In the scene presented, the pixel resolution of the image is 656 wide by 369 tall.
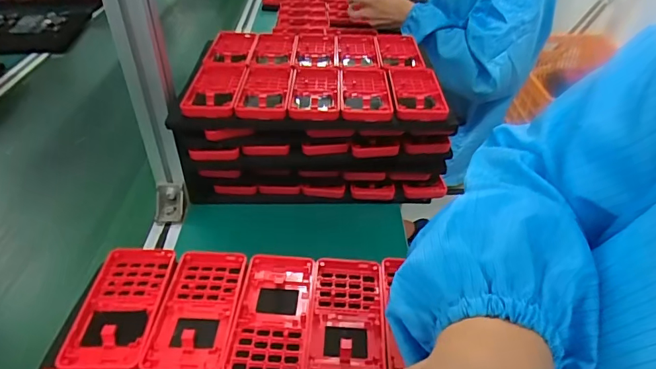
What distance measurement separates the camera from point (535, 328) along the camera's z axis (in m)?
0.193

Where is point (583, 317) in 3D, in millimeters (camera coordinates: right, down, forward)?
(116, 60, 202)

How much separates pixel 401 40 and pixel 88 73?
2.723 ft

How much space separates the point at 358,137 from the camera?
0.552 metres

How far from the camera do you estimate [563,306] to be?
19.8 cm

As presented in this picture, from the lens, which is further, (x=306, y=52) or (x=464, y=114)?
(x=464, y=114)

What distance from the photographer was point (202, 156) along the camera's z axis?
556 mm

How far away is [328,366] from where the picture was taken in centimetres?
34.7

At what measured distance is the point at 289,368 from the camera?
34.3 centimetres

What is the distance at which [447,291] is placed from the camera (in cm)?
21.9

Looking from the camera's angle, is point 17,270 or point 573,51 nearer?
point 17,270

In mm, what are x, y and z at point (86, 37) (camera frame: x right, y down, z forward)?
(-635, -387, 1173)

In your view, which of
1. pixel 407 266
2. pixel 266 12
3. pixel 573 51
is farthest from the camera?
pixel 573 51

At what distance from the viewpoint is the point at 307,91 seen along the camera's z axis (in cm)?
58.6

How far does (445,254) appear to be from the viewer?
0.728 ft

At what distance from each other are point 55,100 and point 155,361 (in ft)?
3.227

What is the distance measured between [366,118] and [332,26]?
64.5 centimetres

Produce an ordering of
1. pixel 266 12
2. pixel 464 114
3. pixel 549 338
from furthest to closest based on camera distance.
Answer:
1. pixel 266 12
2. pixel 464 114
3. pixel 549 338

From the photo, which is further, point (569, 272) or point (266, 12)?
point (266, 12)

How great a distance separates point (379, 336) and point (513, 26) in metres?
0.674

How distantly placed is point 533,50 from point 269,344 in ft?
2.564

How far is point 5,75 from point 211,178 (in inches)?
30.36

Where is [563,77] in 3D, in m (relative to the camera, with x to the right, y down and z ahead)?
(1.040, -0.475, 1.974)
